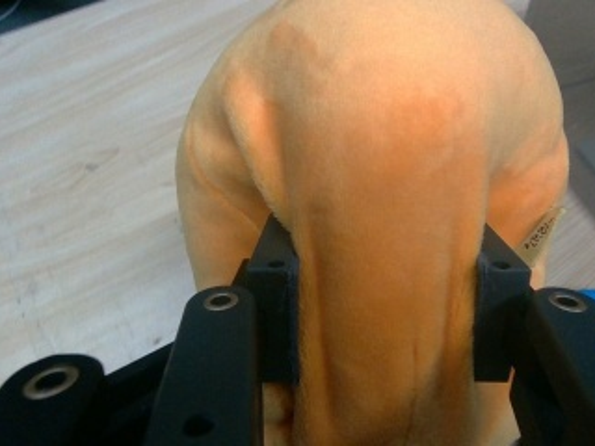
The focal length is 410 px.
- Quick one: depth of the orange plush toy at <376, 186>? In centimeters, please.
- 7.4cm
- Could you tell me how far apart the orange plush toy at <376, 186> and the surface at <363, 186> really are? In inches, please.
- 0.1in
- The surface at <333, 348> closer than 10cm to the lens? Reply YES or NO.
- YES
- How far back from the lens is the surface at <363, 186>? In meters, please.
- 0.075m
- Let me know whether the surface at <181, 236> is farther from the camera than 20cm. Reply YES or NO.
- YES
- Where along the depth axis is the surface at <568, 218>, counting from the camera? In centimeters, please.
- 24.0cm
